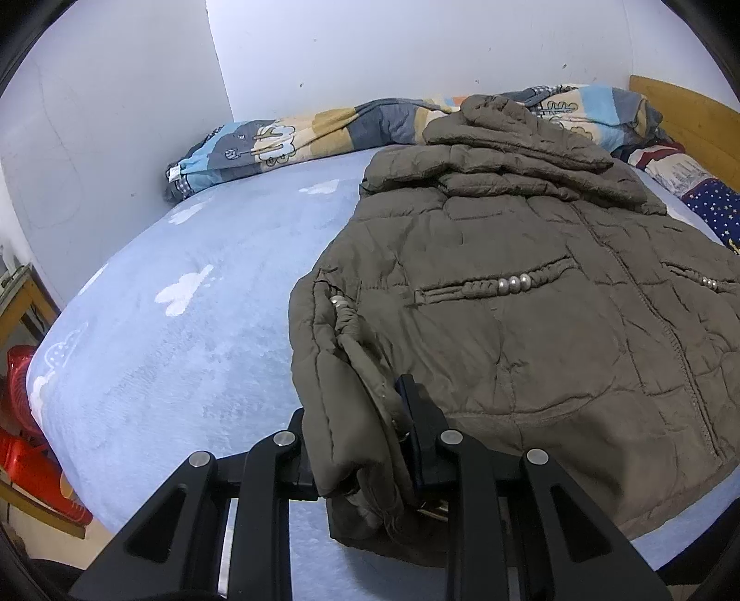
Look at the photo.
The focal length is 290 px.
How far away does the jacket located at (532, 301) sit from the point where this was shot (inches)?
6.6 inches.
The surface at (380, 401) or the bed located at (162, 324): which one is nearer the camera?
The surface at (380, 401).
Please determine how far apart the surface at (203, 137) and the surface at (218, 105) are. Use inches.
8.7 inches.
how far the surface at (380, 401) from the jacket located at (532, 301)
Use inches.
5.4 inches.
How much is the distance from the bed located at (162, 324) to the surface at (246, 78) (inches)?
50.0 inches.
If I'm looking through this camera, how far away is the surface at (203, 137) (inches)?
33.3 inches.
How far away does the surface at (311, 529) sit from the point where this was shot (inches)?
4.5 inches.
